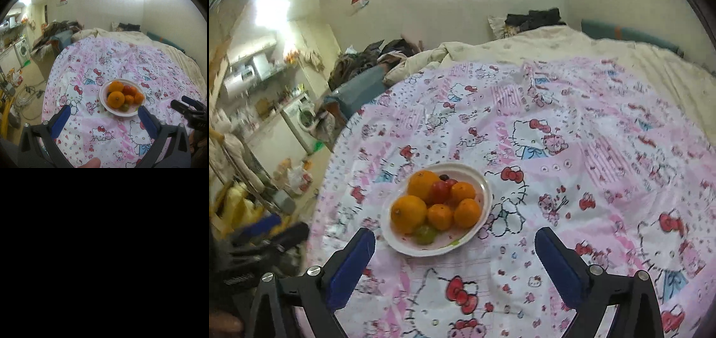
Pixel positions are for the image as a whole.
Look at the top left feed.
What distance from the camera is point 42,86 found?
3.145ft

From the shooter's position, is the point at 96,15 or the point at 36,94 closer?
the point at 36,94

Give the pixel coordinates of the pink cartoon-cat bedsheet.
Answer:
(90, 129)

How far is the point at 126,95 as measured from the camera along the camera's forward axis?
29.9 centimetres

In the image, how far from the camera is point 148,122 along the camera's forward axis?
0.240 ft

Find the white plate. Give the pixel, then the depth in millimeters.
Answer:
(102, 95), 312 millimeters

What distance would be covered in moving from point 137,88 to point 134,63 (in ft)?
0.779

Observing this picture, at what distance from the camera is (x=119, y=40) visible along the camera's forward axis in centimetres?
90.2

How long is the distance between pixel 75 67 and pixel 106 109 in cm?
29.2

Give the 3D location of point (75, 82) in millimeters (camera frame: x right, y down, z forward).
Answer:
(-128, -3, 340)

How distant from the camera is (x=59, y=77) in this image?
379 millimetres

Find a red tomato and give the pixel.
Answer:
(126, 90)

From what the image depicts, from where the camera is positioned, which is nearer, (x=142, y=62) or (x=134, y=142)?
(x=134, y=142)

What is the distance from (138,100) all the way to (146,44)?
0.959 meters

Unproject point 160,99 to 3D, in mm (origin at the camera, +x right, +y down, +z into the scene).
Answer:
(288, 82, 328)

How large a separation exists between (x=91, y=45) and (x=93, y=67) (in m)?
0.315

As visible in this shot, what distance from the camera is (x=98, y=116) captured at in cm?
26.3

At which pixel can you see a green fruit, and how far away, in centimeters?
[125,107], 27.4 centimeters

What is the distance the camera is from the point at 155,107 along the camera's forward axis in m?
0.276

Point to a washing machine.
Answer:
(23, 50)

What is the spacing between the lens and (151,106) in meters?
0.284

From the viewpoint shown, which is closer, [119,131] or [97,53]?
[119,131]
